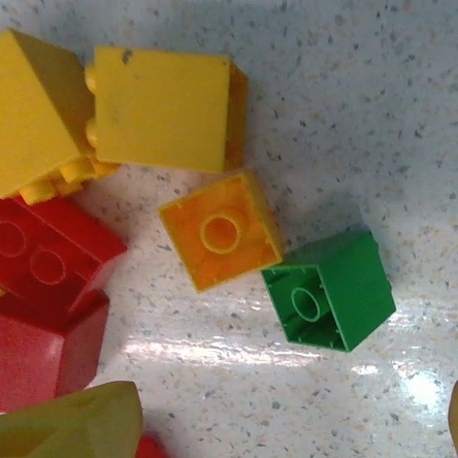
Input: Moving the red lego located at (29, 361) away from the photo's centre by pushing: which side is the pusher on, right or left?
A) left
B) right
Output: B)
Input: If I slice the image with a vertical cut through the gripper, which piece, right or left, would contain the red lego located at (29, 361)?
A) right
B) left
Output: B)
